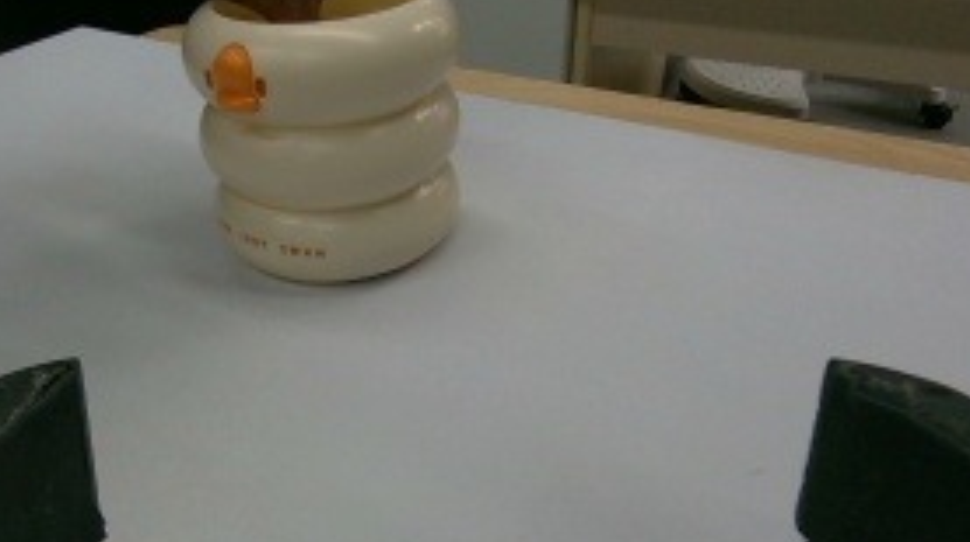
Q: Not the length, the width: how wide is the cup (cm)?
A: The span of the cup from edge to edge is 9.6 centimeters.
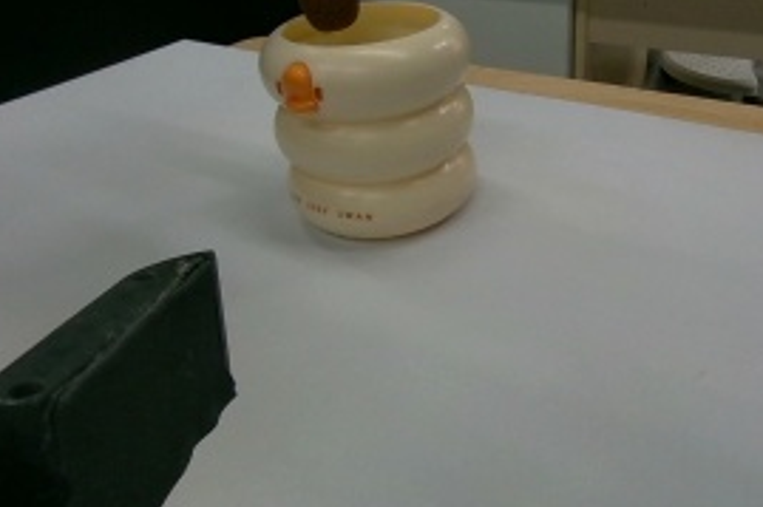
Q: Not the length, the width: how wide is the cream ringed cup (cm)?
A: The span of the cream ringed cup from edge to edge is 9.8 centimeters.
